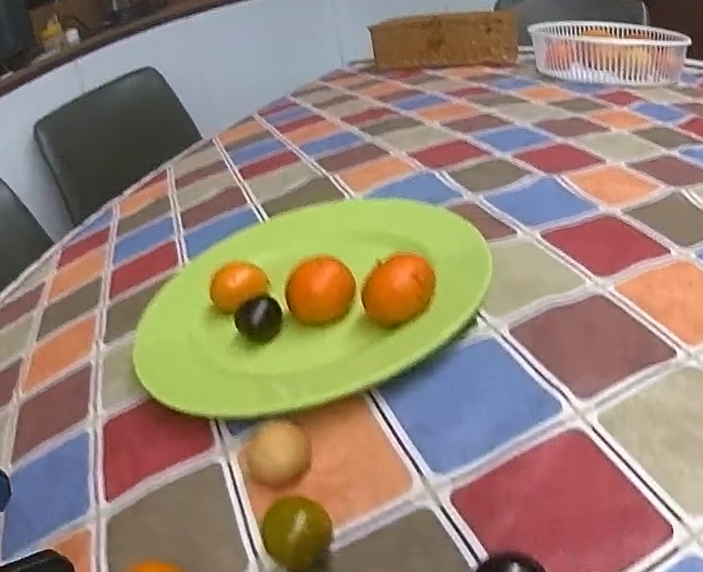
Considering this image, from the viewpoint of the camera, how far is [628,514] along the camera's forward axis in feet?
0.584

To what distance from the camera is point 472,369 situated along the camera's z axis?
266 mm

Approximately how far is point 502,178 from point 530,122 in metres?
0.175

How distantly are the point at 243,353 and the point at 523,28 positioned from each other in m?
1.143

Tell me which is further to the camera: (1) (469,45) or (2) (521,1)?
(2) (521,1)

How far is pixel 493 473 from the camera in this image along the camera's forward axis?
0.211m

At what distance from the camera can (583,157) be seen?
485 millimetres

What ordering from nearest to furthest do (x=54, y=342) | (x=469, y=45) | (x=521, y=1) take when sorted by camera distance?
1. (x=54, y=342)
2. (x=469, y=45)
3. (x=521, y=1)

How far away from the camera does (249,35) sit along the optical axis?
160.2 cm

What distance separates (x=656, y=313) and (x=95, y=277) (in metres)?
0.463

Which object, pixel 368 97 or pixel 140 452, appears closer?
pixel 140 452

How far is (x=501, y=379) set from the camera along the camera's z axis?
25.6cm

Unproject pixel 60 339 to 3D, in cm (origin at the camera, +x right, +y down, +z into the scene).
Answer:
(-23.7, 2.7, 41.3)

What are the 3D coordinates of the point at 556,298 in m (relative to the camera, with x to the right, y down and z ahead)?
(0.114, 0.005, 0.302)

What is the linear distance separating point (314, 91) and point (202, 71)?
0.655 m

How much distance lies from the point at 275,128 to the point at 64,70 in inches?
26.78

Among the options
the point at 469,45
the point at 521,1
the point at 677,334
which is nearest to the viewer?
the point at 677,334

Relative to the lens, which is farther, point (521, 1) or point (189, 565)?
point (521, 1)

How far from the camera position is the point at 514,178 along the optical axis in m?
0.460

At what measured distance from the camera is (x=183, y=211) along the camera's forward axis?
1.881ft

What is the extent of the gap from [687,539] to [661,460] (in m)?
0.040

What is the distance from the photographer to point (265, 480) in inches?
8.79

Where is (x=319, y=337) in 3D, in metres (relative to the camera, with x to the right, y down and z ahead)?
(-0.017, 0.028, 0.310)
